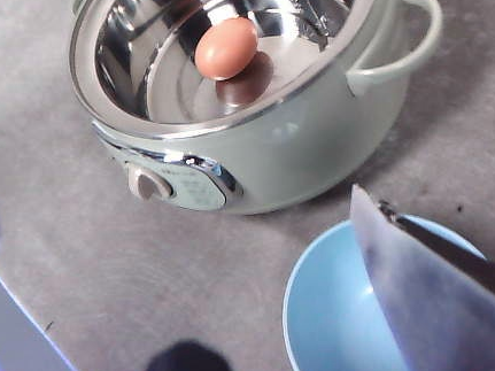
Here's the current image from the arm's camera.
Question: Sliding a ruler held flat across the picture from its bottom edge upward, which of the brown egg @ x=227, y=47 or the steamer does the ruler reach first?
Answer: the steamer

Question: If the wrist camera were remounted upside down, on which side of the gripper would the steamer show up in its photos, left or right?
Answer: left

Question: If the gripper ignored the item closer to the image's top edge, which of the steamer or the brown egg @ x=227, y=47 would it pick?
Answer: the steamer

